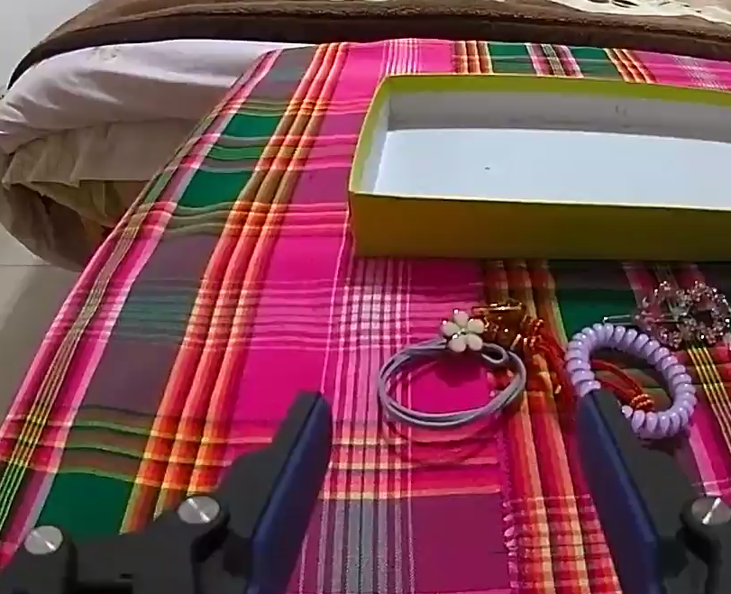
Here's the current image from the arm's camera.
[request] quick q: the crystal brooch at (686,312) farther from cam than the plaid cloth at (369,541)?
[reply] yes
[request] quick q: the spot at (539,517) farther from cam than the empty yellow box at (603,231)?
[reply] no
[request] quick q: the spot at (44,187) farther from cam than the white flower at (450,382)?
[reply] yes
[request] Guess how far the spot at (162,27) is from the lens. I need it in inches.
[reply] 25.4 inches
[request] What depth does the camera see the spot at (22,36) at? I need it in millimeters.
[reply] 1321 millimeters
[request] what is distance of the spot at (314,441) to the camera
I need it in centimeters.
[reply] 10.8 centimeters
